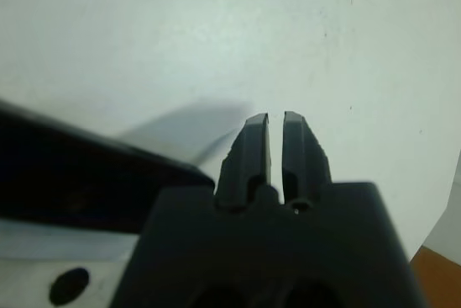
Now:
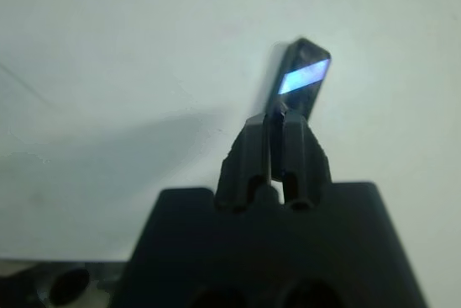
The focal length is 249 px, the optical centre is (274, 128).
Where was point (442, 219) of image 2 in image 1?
hidden
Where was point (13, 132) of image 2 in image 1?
out of view
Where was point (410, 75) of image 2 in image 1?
[232, 63]
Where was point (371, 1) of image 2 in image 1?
out of view
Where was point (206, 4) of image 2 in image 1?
out of view
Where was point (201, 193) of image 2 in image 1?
on the gripper
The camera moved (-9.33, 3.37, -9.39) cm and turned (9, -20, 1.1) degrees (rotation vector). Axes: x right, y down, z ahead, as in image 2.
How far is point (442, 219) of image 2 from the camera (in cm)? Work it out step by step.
Match in image 1: hidden, so can't triangulate
Depth ≈ 25.6 cm
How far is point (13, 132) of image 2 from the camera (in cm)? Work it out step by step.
Match in image 1: out of view, so can't triangulate
Depth ≈ 11.8 cm
